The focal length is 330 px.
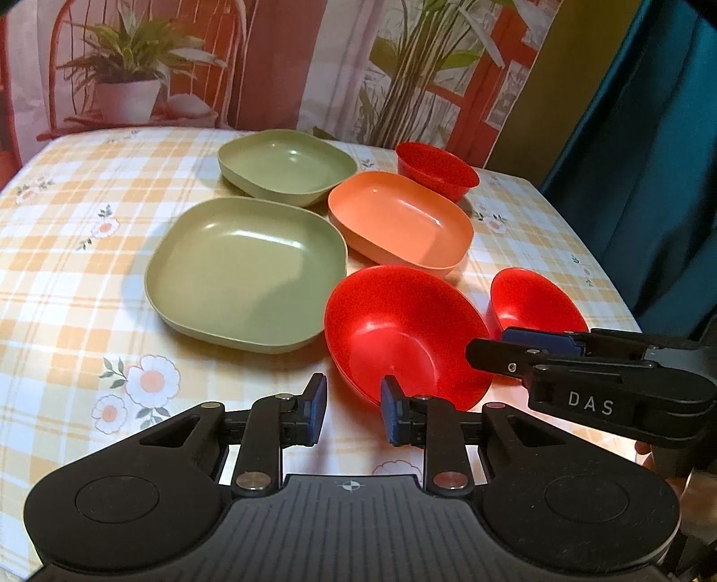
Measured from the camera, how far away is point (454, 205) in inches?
14.56

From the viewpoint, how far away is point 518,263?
39.0cm

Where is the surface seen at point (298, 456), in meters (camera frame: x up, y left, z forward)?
(-0.095, 0.033, 0.189)

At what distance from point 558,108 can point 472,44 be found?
30.5 centimetres

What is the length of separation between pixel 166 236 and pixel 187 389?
4.75 inches

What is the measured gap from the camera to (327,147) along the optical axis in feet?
1.316

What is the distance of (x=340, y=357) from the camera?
0.680 ft

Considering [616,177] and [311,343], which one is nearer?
[311,343]

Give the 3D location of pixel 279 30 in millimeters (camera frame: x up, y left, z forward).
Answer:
(439, 117, 399)

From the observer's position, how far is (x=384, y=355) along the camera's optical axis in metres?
0.233

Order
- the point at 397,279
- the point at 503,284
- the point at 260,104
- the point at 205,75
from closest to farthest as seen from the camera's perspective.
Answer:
the point at 397,279
the point at 503,284
the point at 205,75
the point at 260,104

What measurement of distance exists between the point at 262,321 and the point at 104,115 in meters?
0.582

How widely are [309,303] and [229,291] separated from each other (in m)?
0.064

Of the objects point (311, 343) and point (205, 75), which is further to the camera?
point (205, 75)

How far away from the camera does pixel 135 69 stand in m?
0.383

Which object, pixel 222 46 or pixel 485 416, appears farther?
pixel 222 46

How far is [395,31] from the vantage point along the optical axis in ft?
1.369

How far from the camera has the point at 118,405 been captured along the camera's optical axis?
17.3 cm

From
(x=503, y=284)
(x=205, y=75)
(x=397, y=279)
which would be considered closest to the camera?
(x=397, y=279)

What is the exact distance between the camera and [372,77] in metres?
0.488

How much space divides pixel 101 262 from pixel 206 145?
9.57 inches

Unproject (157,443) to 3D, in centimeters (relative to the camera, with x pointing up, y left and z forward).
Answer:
(-3.7, 5.0, 7.1)

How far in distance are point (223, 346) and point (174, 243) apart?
0.096 meters
